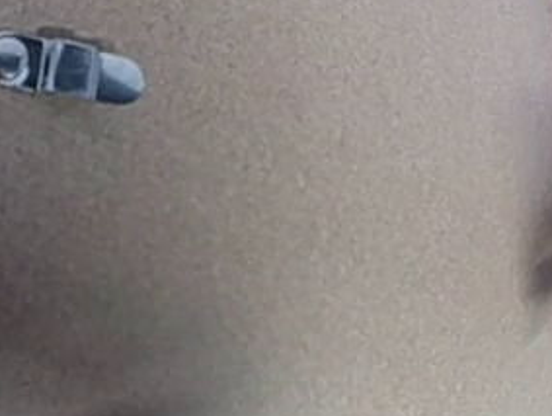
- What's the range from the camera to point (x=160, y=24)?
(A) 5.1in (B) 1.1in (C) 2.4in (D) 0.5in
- (A) 5.1in
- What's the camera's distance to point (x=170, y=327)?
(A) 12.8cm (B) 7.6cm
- (A) 12.8cm
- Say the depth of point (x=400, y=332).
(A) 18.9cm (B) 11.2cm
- (A) 18.9cm
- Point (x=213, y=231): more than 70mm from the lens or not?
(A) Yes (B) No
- (A) Yes
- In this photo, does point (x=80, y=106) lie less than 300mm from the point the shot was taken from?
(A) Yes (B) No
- (A) Yes
